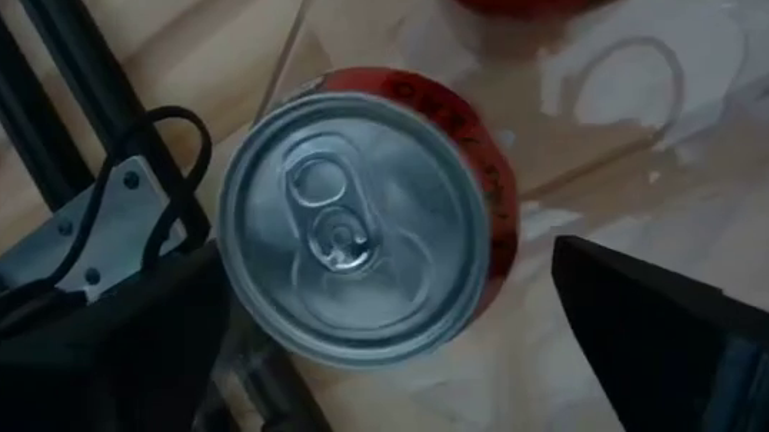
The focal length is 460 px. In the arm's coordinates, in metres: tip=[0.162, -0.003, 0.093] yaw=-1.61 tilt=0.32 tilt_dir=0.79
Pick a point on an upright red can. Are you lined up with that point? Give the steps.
Upright red can: at (359, 216)
Spot straight below the gripper: (390, 259)
Gap right in the picture ≈ -0.003 m
Gap up in the picture ≈ 0.015 m
Picture right, in the arm's axes = (cos(yaw), sin(yaw)) = (cos(-1.61), sin(-1.61)) = (-0.039, -0.999)
Picture up, in the arm's axes = (-sin(yaw), cos(yaw)) = (0.999, -0.039)
Move = gap right * picture right + gap up * picture up = -0.003 * (-0.039, -0.999) + 0.015 * (0.999, -0.039) = (0.015, 0.002) m
Goal = tip + move = (0.162, -0.003) + (0.015, 0.002) = (0.177, -0.001) m
Distance to move = sqrt(0.015^2 + 0.002^2) = 0.015 m
Lined up (within 0.02 m)? 0.015 < 0.02, so yes
